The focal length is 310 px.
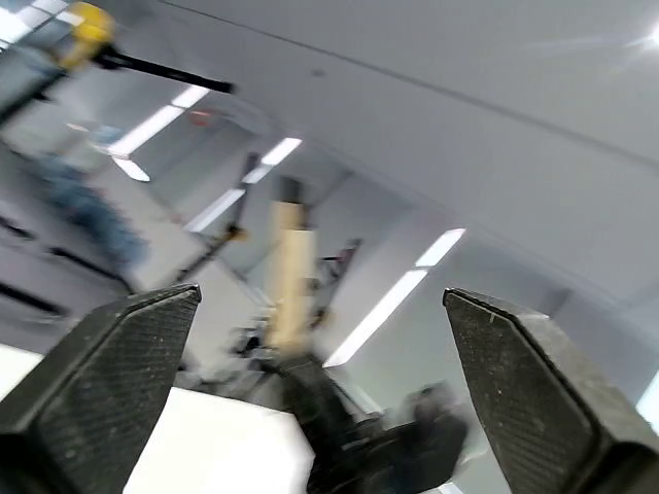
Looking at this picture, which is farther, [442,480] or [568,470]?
[442,480]

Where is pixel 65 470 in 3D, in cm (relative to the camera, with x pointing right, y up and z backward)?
(-4.3, -3.3, -5.0)

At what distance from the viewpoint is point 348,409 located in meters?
0.18

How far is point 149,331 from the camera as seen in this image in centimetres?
7.3

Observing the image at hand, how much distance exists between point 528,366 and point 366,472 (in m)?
0.12

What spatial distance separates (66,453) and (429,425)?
154 mm

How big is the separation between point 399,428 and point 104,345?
151mm

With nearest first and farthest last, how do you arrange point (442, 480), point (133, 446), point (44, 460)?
point (44, 460) < point (133, 446) < point (442, 480)

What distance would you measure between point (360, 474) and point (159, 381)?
0.393 feet

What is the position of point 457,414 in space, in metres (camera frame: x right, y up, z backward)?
(0.067, -0.076, -0.165)

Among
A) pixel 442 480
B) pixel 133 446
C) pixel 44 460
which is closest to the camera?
pixel 44 460

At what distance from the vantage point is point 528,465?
0.06 metres

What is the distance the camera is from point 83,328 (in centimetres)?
6.3

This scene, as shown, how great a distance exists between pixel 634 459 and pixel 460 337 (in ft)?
0.15

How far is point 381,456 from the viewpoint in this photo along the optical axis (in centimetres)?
15.8

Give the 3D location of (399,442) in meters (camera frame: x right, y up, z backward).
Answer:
(0.036, -0.089, -0.162)

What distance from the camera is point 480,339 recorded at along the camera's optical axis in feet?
0.26

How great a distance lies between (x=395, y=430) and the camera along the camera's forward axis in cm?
16.6

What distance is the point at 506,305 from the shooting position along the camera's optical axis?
75mm

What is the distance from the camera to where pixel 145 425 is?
2.87 inches

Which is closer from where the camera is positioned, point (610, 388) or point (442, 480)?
point (610, 388)

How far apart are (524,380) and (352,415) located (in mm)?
131
